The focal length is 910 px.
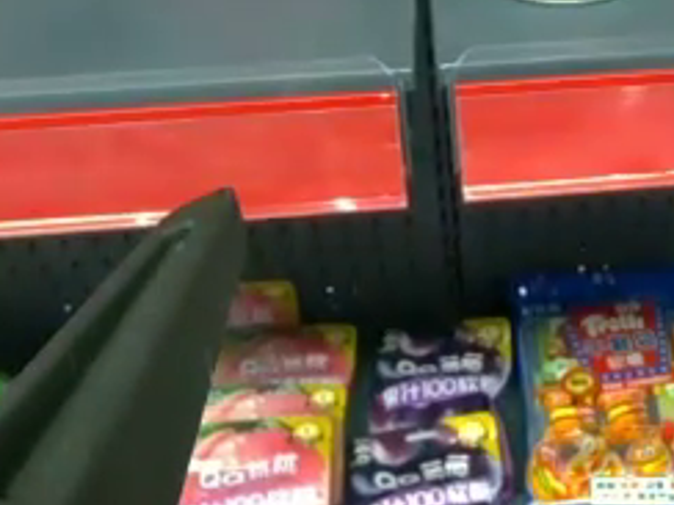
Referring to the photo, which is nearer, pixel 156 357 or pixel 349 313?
pixel 156 357

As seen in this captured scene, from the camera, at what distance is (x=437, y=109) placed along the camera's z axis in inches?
11.77

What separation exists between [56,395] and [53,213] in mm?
239

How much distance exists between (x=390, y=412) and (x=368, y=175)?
1.376 ft

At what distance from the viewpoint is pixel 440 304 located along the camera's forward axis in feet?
2.524

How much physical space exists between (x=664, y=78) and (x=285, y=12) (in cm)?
14.2

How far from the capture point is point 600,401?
63.6 centimetres

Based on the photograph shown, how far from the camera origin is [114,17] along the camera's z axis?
357 millimetres

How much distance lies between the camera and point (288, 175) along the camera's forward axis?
12.06 inches

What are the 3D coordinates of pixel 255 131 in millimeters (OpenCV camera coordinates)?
(-24, -39, 303)

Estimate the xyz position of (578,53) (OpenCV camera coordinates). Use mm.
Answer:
(79, -65, 284)

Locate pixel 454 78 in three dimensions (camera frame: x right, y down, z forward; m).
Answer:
(0.039, -0.056, 0.290)

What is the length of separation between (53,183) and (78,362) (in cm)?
23.2

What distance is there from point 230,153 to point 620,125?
0.128 m

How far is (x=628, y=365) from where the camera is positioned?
2.146ft

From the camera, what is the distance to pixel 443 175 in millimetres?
311

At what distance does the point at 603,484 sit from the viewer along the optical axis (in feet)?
1.928

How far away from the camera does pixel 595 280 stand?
0.725m

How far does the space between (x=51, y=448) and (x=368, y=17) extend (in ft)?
0.863
